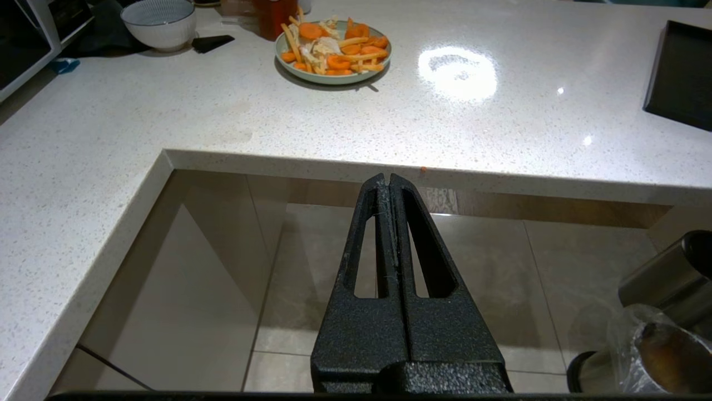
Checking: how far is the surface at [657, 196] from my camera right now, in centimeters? 47.4 cm
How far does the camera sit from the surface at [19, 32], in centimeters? 49.1 cm
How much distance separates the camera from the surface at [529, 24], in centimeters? 76.7 cm
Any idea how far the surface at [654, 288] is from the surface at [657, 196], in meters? 0.933 m
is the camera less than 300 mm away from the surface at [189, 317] no
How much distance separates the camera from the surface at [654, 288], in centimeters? 116.3 cm
